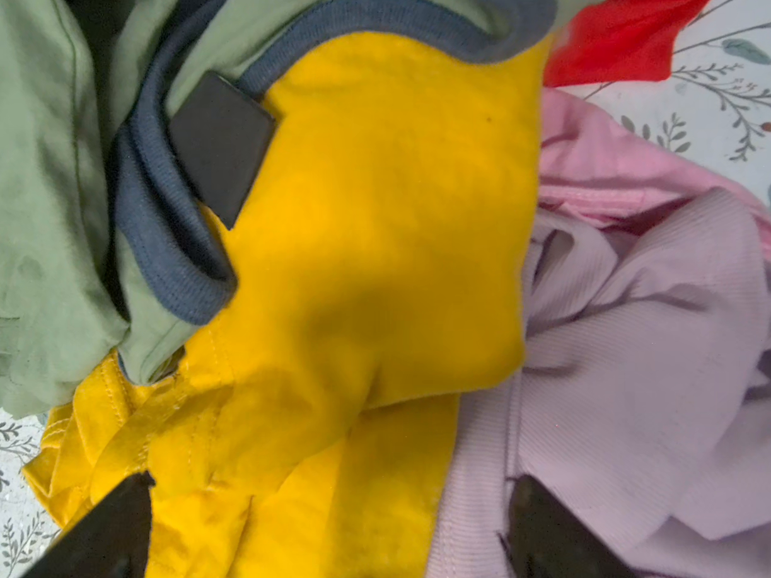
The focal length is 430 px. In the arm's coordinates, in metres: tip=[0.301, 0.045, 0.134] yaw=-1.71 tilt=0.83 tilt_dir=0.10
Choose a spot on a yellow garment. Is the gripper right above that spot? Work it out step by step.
Yellow garment: at (295, 434)
Spot straight below the gripper: (367, 467)
Error right in the picture ≈ -0.022 m
Error up in the picture ≈ 0.011 m
Picture right, in the arm's axes = (cos(yaw), sin(yaw)) = (cos(-1.71), sin(-1.71)) = (-0.139, -0.990)
Picture up, in the arm's axes = (-sin(yaw), cos(yaw)) = (0.990, -0.139)
Move = error right * picture right + error up * picture up = -0.022 * (-0.139, -0.990) + 0.011 * (0.990, -0.139) = (0.014, 0.020) m
Target = tip + move = (0.301, 0.045) + (0.014, 0.020) = (0.315, 0.065) m
Distance to move = sqrt(0.014^2 + 0.020^2) = 0.024 m
Lined up (within 0.02 m)? 0.024 >= 0.02, so no
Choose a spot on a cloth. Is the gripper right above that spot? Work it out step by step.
Cloth: at (619, 40)
Spot straight below the gripper: (367, 467)
Error right in the picture ≈ 0.130 m
Error up in the picture ≈ 0.184 m
Picture right, in the arm's axes = (cos(yaw), sin(yaw)) = (cos(-1.71), sin(-1.71)) = (-0.139, -0.990)
Picture up, in the arm's axes = (-sin(yaw), cos(yaw)) = (0.990, -0.139)
Move = error right * picture right + error up * picture up = 0.130 * (-0.139, -0.990) + 0.184 * (0.990, -0.139) = (0.164, -0.154) m
Target = tip + move = (0.301, 0.045) + (0.164, -0.154) = (0.465, -0.109) m
Distance to move = sqrt(0.164^2 + (-0.154)^2) = 0.225 m
Lined up (within 0.02 m)? 0.225 >= 0.02, so no
